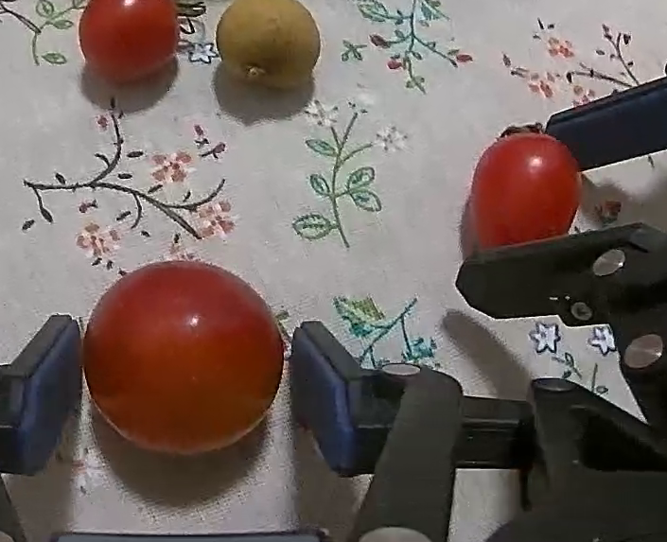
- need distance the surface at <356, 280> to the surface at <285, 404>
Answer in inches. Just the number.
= 1.5
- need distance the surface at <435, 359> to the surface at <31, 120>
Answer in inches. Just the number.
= 5.1
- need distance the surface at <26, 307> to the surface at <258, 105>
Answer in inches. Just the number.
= 3.4
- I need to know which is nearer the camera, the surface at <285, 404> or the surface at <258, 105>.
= surface at <285, 404>
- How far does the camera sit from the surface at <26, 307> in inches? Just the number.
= 6.5
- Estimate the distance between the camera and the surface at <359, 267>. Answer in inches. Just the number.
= 7.3
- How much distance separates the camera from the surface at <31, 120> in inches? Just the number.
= 7.2
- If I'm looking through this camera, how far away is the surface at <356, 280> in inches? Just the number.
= 7.3
